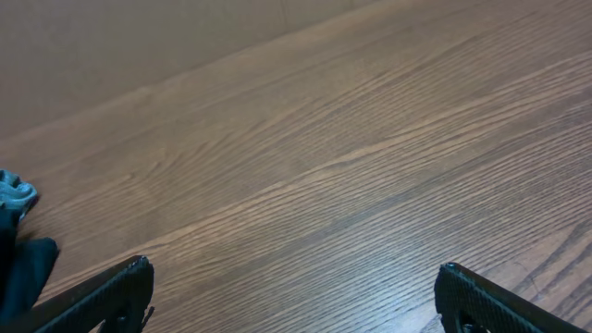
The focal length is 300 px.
> Tell me how far the end effector's fingertips are from the pale blue cloth at x=17, y=191.
The gap from the gripper tips to the pale blue cloth at x=17, y=191 is around 42.4cm.
> Given the gripper's current pointing direction, how far ahead of the fingertips is the near-black soft cloth at x=30, y=255?
Moving straight along its axis, the tool tip reaches the level of the near-black soft cloth at x=30, y=255 after 14.5cm.
> Tell me whether the near-black soft cloth at x=30, y=255 sits left of the fingers. (yes/no)
Yes
